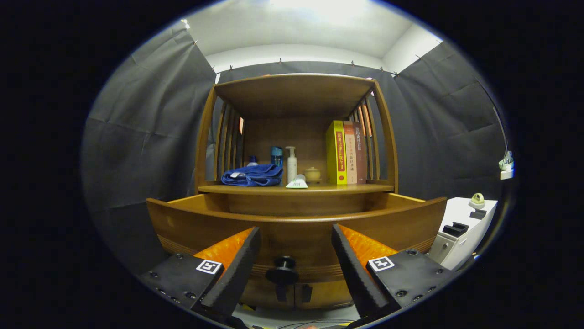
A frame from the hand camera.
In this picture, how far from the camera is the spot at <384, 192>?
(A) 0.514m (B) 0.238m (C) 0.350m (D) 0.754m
(C) 0.350m
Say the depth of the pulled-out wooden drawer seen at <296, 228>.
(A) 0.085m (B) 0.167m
(B) 0.167m
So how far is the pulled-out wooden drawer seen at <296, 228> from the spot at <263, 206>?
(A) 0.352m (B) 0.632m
(A) 0.352m
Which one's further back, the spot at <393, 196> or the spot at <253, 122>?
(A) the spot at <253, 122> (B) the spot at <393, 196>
(A) the spot at <253, 122>
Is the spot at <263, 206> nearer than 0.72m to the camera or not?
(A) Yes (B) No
(A) Yes
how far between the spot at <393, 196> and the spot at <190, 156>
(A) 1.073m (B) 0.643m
(A) 1.073m
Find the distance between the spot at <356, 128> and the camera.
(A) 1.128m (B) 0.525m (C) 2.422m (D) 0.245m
(B) 0.525m
